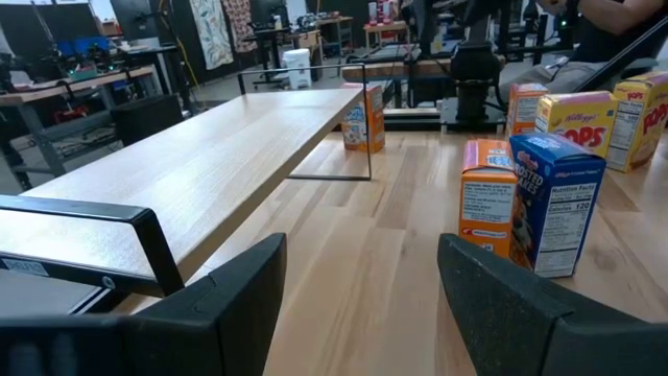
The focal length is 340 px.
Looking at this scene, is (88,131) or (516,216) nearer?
(516,216)

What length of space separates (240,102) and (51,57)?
3.627 m

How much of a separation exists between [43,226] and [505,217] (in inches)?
12.71

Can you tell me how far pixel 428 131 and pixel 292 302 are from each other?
52.5 centimetres

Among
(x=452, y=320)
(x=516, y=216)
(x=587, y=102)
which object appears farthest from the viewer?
(x=587, y=102)

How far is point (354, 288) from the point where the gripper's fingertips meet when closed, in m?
0.242

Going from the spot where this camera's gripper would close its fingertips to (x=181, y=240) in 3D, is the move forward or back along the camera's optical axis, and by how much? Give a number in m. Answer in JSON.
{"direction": "forward", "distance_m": 0.070}

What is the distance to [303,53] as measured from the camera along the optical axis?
5412 mm

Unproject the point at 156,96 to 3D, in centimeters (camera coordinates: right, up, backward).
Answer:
(-179.2, 93.7, -334.1)

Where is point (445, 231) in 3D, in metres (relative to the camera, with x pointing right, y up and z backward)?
(0.130, -0.048, -0.405)

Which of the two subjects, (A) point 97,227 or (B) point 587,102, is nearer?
(A) point 97,227

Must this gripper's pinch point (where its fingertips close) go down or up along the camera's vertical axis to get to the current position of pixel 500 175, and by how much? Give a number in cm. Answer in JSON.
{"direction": "up", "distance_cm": 3.0}

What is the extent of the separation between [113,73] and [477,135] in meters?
3.594

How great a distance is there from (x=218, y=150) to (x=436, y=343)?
0.247m

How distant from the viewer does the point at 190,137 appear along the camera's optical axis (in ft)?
1.164

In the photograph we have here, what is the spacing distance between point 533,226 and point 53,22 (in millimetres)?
4660

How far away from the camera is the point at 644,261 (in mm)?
324

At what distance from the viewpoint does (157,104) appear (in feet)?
10.311

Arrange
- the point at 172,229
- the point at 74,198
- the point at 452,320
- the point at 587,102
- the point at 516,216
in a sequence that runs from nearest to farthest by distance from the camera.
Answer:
the point at 172,229, the point at 74,198, the point at 452,320, the point at 516,216, the point at 587,102

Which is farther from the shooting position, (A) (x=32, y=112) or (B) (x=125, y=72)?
(B) (x=125, y=72)

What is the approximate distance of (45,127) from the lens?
2.950 metres

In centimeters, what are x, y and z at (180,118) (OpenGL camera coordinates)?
(-157.4, 72.9, -339.3)

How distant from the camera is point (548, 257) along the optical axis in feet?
0.992

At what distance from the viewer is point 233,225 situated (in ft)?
0.660

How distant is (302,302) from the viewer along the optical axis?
33.1 centimetres

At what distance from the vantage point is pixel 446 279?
0.100 meters

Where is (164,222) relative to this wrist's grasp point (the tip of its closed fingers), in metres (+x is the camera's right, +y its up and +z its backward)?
(-0.111, 0.000, -0.089)
